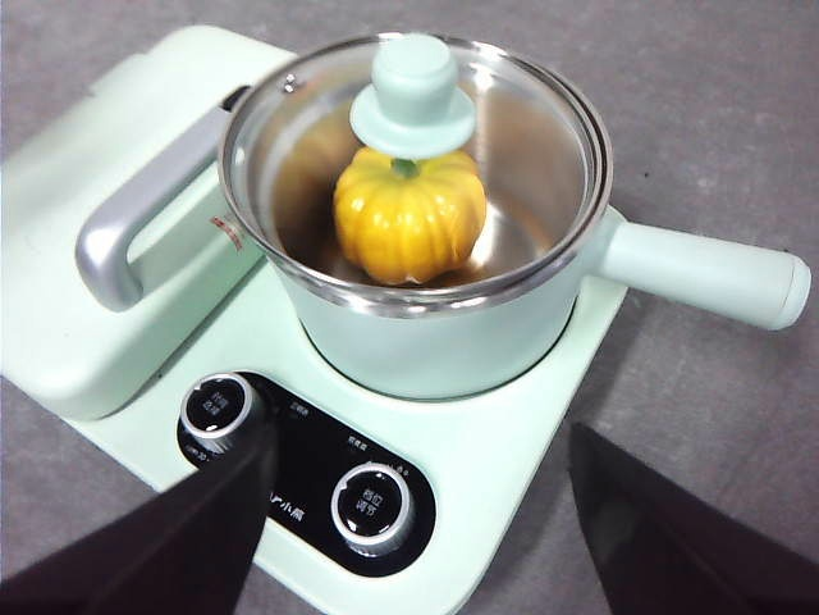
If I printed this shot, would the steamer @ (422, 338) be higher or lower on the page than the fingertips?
higher

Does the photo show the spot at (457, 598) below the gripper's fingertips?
yes

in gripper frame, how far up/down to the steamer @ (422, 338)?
down by 0.021 m

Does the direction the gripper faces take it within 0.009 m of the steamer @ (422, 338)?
no

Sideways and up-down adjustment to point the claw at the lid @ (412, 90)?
left by 0.003 m, up by 0.069 m

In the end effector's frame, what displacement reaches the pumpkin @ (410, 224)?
left by 0.005 m, up by 0.008 m, forward by 0.169 m

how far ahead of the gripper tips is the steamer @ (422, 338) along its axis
0.101 m

